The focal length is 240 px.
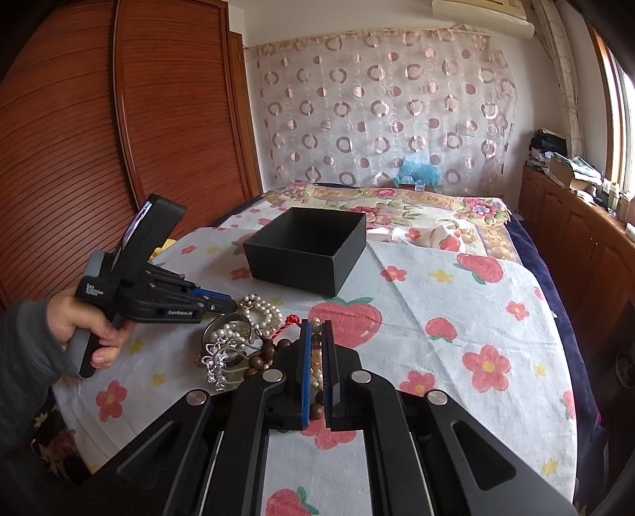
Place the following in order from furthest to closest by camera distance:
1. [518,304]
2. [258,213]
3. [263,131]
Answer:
1. [263,131]
2. [258,213]
3. [518,304]

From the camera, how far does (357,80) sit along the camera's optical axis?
1.523 m

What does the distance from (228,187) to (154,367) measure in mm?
1197

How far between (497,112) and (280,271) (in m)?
2.085

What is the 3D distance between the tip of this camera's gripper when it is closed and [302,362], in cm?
4.6

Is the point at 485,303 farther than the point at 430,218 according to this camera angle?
No

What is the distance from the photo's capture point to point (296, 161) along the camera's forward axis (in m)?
2.122

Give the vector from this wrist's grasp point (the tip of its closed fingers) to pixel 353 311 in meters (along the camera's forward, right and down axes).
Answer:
(0.131, 0.038, 0.011)

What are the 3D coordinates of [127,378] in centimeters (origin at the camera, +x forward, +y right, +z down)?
(19.3, -21.2, 12.4)

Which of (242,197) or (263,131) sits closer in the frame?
(242,197)

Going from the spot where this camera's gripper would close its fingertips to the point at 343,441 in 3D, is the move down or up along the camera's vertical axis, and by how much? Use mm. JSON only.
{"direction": "down", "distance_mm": 92}

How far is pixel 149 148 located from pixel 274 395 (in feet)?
3.459

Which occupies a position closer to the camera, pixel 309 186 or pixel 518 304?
pixel 518 304

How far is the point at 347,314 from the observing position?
0.846 feet

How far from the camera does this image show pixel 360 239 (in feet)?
1.074

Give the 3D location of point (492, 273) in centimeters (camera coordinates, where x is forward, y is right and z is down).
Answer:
(27.8, 24.7, 0.8)

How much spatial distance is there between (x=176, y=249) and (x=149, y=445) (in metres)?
0.482

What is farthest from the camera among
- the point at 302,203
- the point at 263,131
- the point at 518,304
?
the point at 263,131

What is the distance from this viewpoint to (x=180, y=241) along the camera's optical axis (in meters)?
0.474

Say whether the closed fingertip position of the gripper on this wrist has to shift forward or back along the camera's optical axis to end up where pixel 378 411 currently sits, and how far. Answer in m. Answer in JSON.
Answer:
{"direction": "back", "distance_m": 0.072}

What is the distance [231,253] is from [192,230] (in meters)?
0.792

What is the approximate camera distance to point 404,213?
3.638ft

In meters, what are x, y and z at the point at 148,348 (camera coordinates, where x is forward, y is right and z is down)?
(0.231, -0.201, 0.097)

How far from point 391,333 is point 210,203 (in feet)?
3.779

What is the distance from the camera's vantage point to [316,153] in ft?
6.628

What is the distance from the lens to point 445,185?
5.730 ft

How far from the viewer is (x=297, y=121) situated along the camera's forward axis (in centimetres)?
189.1
